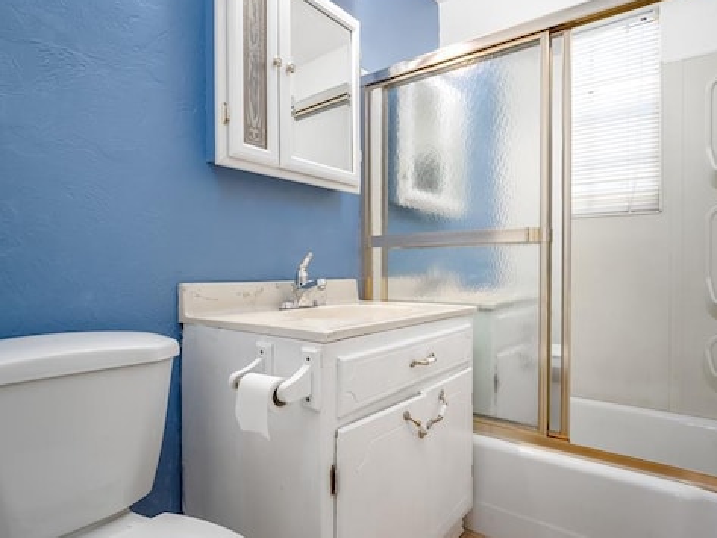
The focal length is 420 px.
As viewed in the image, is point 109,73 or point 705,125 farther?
point 705,125

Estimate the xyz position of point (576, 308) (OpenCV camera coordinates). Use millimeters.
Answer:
(1061, 195, 1999)

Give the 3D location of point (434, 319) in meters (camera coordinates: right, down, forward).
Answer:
(0.22, 0.15, 1.21)

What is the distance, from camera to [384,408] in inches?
40.1

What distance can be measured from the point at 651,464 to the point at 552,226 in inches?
30.3

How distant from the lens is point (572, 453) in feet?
4.25

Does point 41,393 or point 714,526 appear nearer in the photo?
point 41,393

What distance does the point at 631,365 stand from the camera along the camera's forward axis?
6.15 ft

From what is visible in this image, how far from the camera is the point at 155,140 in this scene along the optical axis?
112 cm

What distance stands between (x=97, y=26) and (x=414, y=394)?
47.6 inches

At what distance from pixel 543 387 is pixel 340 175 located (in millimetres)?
1024

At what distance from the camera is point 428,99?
172 cm

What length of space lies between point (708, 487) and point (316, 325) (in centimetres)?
115

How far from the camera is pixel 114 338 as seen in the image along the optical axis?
0.89m

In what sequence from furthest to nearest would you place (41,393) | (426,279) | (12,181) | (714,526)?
(426,279) > (714,526) > (12,181) > (41,393)

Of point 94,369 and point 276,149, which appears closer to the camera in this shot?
point 94,369

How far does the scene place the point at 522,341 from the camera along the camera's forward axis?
143 cm

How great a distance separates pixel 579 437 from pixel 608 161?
4.15 feet

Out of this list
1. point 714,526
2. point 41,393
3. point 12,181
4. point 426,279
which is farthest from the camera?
point 426,279

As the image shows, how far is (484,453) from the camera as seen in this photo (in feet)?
4.65

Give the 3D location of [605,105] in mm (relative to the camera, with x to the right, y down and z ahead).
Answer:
(1156, -762, 1948)

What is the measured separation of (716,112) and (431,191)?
1.20 meters

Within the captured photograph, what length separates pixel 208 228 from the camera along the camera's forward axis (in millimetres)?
1242
